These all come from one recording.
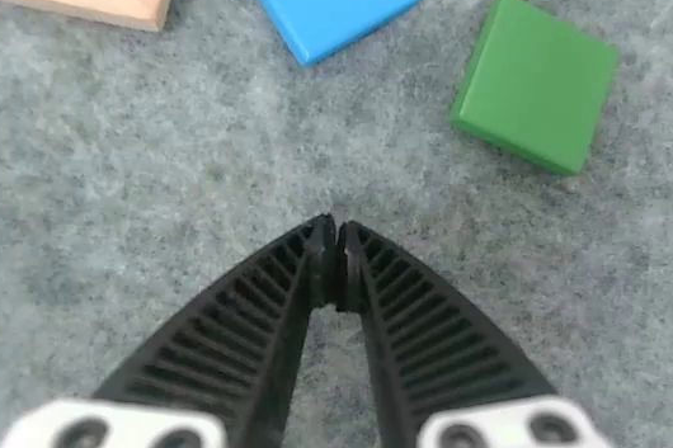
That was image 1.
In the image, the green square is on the right.
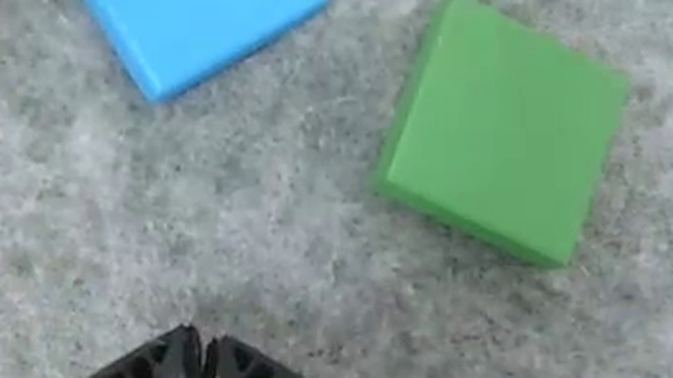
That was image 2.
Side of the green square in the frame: right.
